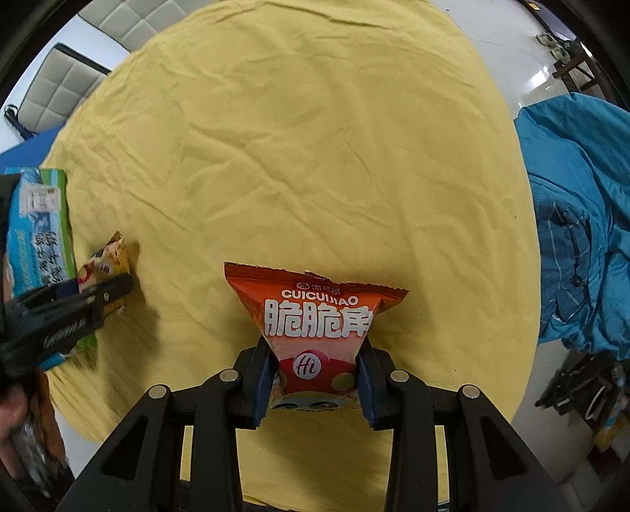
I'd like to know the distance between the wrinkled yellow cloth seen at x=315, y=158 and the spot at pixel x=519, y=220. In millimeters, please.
That's roughly 133 millimeters.
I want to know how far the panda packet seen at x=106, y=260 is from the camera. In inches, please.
The depth is 5.3 inches.
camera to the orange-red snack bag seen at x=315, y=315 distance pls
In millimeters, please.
Looks like 76 millimeters.
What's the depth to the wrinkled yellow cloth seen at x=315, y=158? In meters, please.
Depth: 0.128 meters.
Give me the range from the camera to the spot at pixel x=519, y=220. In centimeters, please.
Its depth is about 10.9 centimeters.
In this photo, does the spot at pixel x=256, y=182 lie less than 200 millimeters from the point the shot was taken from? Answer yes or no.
Yes.
